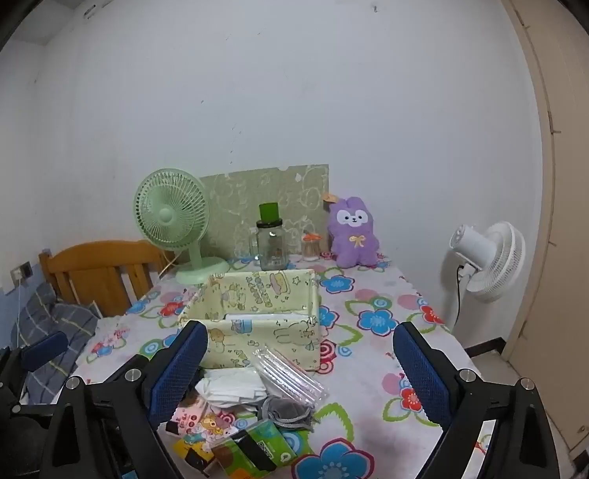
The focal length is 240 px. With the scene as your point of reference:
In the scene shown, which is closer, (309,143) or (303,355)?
(303,355)

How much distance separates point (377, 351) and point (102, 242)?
3.344 ft

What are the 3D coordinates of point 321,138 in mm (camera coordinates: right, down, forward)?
(82, -310, 699)

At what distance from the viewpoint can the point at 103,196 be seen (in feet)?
2.40

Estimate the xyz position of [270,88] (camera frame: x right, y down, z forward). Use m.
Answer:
(-0.077, -0.475, 0.651)

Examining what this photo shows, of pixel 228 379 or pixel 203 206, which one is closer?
pixel 228 379

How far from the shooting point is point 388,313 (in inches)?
16.73

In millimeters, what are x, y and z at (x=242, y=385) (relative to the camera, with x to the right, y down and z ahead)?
(-60, 162, 231)

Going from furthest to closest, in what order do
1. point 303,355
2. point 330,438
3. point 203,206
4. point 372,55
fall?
point 372,55 > point 203,206 > point 303,355 > point 330,438

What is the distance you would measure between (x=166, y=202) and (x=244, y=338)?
401 millimetres

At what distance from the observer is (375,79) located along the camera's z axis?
0.64 m

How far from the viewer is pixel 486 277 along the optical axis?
58.1 centimetres

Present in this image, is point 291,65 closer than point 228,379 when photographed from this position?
No

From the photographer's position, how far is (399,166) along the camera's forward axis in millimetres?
718

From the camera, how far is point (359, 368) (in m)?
0.30

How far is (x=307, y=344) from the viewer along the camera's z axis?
292 millimetres

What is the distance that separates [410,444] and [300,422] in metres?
0.13

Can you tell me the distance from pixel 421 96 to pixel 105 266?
136.1cm

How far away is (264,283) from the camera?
430 millimetres

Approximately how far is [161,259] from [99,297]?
0.47 metres

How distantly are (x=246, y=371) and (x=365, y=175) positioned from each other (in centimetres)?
65.3

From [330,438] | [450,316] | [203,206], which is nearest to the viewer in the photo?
[330,438]

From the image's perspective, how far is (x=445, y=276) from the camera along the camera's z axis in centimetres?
82.3
